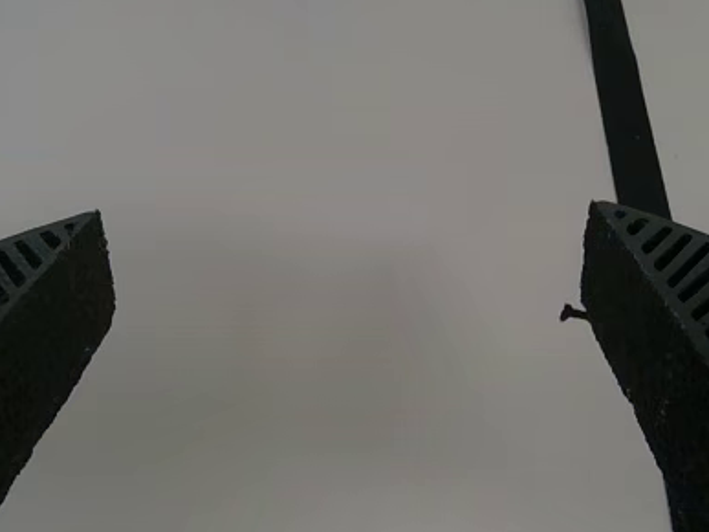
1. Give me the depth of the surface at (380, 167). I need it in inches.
Roughly 13.9 in from the viewpoint.
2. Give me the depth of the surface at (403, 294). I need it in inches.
Roughly 12.3 in from the viewpoint.
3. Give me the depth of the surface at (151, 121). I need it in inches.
Roughly 14.8 in from the viewpoint.
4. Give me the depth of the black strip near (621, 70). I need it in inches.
Roughly 15.2 in from the viewpoint.
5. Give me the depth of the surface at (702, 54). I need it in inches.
Roughly 15.4 in from the viewpoint.
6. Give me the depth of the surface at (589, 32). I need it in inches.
Roughly 15.9 in from the viewpoint.
